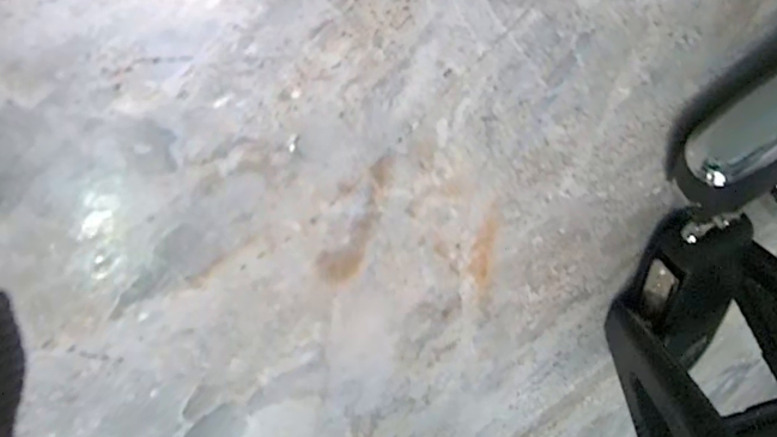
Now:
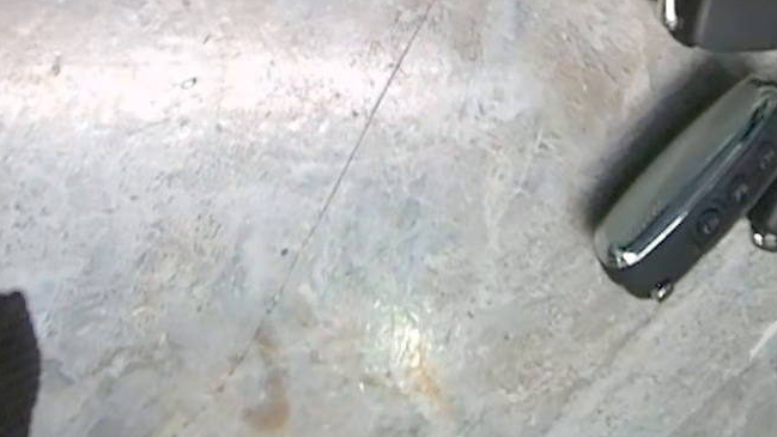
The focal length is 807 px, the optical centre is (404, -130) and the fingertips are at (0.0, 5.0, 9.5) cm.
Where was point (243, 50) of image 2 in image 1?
out of view
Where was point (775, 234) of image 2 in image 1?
out of view
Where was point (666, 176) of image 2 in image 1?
[769, 104]
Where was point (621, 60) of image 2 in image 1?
out of view
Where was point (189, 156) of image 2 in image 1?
out of view
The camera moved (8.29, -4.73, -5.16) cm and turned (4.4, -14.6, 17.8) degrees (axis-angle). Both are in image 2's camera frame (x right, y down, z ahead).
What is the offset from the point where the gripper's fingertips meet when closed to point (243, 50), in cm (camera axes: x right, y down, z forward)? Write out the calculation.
In image 1: out of view, so can't triangulate
Depth by eye: about 17.0 cm
Right of the camera: about -3.4 cm
Down from the camera: about 3.6 cm
From the fingertips = (right, down, depth) - fingertips = (-3.4, 3.6, 17.0) - (0.0, 5.0, 9.5) = (-3.4, -1.4, 7.5) cm
Between the fingers? no
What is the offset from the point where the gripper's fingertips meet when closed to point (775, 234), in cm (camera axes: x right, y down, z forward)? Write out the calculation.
In image 1: out of view, so can't triangulate
Depth by eye: about 24.6 cm
Right of the camera: about 11.3 cm
Down from the camera: about 10.4 cm
From the fingertips = (right, down, depth) - fingertips = (11.3, 10.4, 24.6) - (0.0, 5.0, 9.5) = (11.3, 5.4, 15.1) cm
Between the fingers? no
